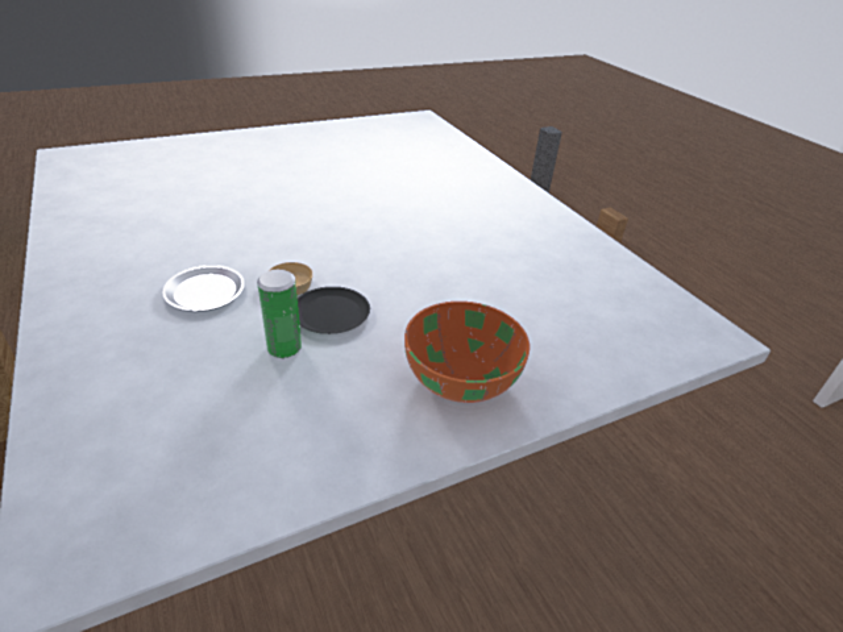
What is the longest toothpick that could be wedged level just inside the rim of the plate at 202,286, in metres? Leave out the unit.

0.127

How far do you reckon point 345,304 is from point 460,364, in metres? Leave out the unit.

0.237

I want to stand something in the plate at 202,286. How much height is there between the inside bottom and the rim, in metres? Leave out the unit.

0.009

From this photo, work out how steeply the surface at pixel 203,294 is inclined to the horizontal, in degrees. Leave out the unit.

0

